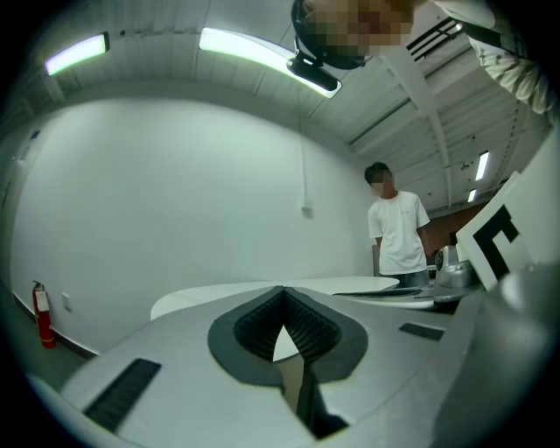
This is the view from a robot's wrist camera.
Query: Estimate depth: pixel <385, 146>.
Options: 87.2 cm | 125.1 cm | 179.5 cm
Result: 179.5 cm
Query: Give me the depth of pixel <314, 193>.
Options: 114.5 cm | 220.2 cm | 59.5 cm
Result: 114.5 cm
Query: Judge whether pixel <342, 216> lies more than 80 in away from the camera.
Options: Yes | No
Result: No
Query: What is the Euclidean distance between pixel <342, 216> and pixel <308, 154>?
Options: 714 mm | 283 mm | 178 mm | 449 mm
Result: 714 mm
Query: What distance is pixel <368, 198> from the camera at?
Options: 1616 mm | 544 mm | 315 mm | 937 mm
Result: 1616 mm
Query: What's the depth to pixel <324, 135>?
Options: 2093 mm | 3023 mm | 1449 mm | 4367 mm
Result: 1449 mm
